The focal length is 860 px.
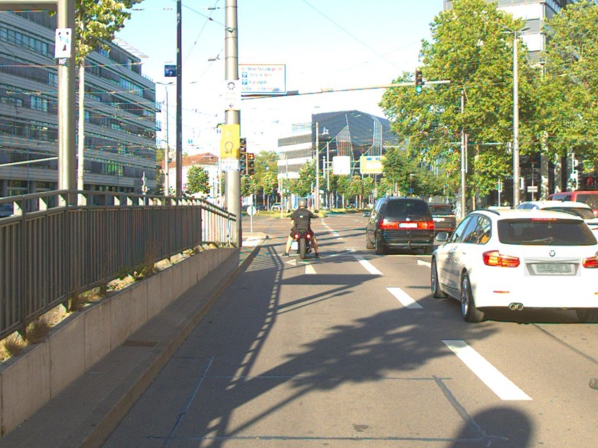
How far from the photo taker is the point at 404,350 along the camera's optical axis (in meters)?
9.14

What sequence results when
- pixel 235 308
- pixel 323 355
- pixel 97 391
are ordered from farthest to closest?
pixel 235 308
pixel 323 355
pixel 97 391

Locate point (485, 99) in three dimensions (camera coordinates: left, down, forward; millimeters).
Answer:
(-17104, -10860, 77846)

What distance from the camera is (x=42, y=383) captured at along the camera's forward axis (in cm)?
582

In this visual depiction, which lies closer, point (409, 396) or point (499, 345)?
point (409, 396)

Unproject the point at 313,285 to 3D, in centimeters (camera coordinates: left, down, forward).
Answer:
(-27, 111, 1631)

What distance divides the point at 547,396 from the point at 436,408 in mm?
1075

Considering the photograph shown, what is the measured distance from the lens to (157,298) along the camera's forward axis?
10.6 meters

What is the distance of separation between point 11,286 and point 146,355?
2.62m

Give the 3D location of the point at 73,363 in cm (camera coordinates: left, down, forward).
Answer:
(171, 101, 659)

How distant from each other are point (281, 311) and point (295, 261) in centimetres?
1019

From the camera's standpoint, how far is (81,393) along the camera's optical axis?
21.0 ft

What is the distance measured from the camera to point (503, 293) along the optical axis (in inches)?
413

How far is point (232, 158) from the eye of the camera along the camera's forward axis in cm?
2379

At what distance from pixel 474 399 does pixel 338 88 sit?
86.5 feet

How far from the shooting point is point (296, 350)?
916 centimetres

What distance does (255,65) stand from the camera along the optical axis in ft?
106

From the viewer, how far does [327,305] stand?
13.3m

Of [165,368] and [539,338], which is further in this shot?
[539,338]

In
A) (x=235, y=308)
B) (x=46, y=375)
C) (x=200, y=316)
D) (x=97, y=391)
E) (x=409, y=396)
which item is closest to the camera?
(x=46, y=375)

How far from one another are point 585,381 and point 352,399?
85.8 inches

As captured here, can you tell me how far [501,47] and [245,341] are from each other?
72.4m

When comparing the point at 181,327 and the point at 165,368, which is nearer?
the point at 165,368
